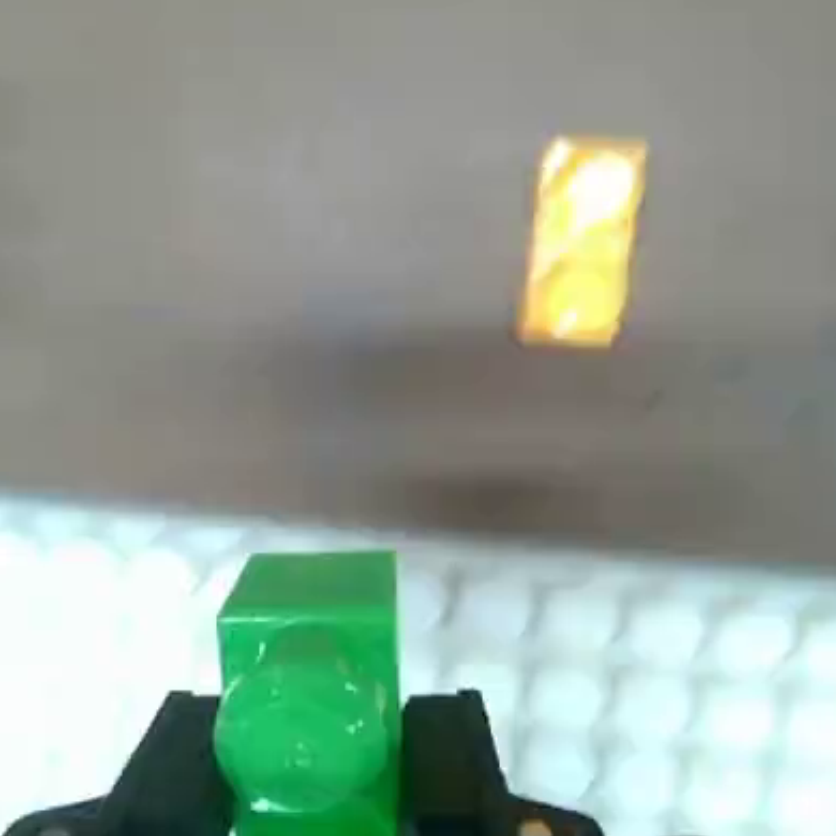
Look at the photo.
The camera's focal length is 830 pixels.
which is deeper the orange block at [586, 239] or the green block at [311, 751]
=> the orange block
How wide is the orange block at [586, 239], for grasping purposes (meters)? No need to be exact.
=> roughly 0.03 meters
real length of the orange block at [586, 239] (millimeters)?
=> roughly 63 millimeters
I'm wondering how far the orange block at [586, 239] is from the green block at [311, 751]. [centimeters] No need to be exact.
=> roughly 20 centimeters
